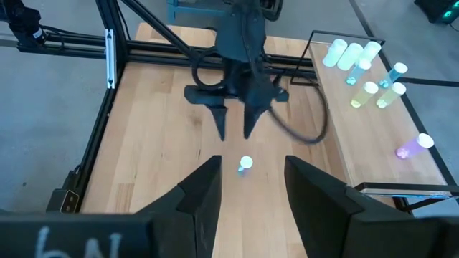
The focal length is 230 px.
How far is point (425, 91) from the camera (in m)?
2.132
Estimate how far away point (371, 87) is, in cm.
46.3
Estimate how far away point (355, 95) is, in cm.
53.1
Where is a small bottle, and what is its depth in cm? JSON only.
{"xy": [368, 89], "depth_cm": 46.3}
